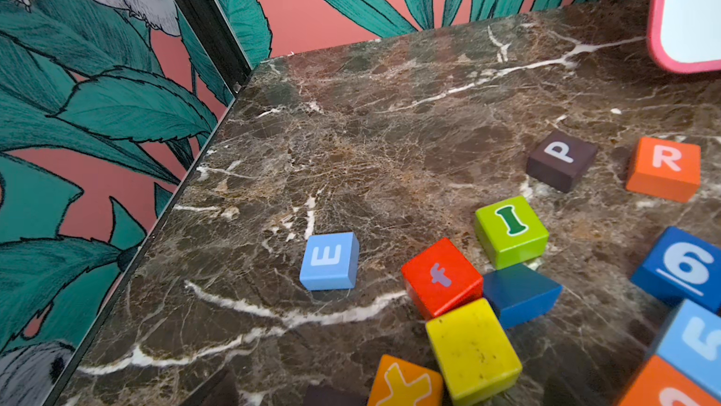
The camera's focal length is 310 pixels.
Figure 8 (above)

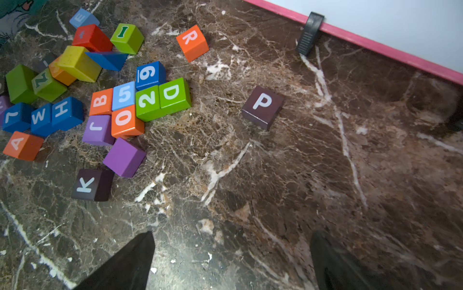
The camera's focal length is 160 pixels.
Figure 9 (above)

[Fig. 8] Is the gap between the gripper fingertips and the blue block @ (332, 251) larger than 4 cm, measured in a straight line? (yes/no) yes
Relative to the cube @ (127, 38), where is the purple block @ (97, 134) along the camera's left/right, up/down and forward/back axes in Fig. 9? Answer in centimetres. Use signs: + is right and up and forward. (-1.6, -11.8, -2.9)
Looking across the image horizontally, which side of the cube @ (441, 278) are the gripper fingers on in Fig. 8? left
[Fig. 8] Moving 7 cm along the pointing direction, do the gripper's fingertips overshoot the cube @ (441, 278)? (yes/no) yes
